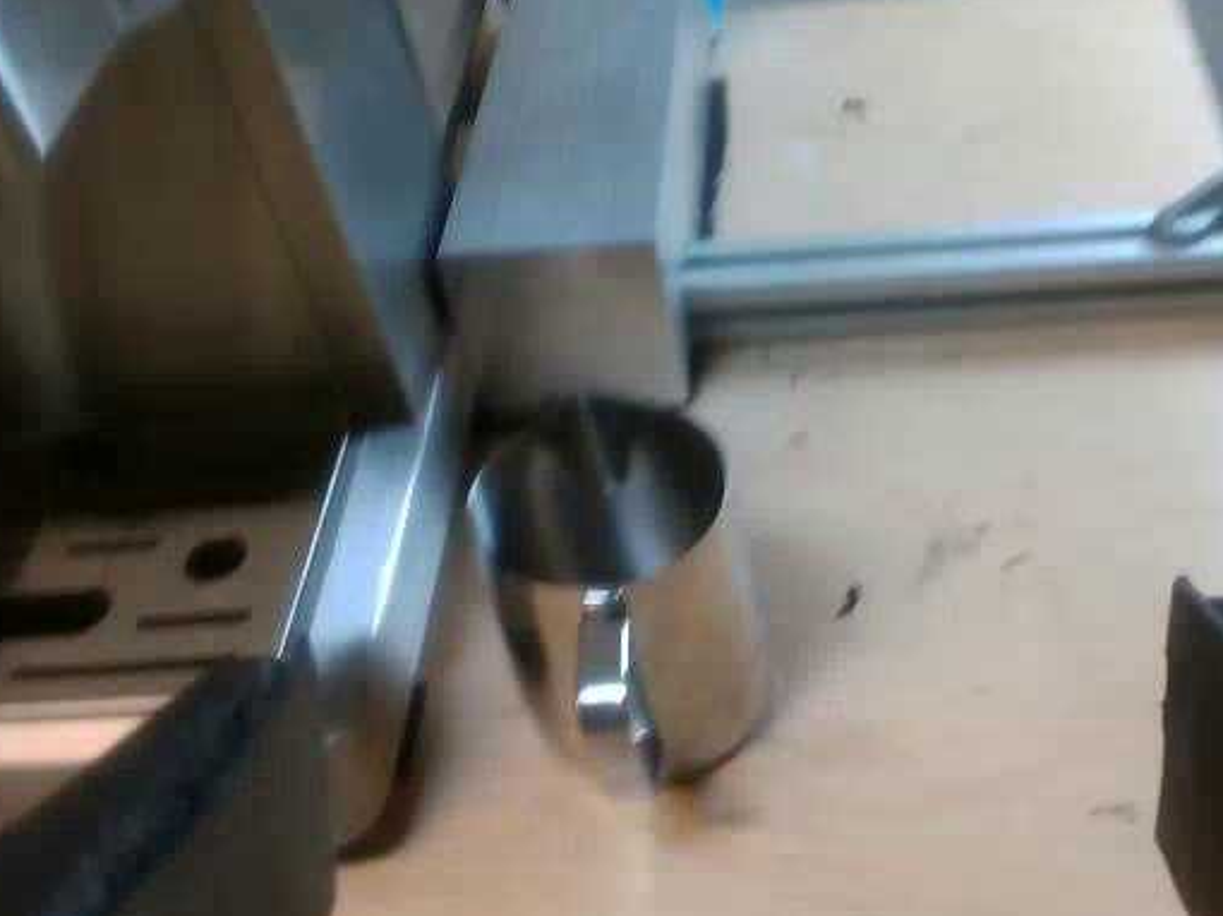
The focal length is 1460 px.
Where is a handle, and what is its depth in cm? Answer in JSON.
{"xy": [615, 722], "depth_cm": 35.7}
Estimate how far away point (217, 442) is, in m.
0.48
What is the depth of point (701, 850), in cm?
41.3
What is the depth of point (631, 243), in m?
0.50
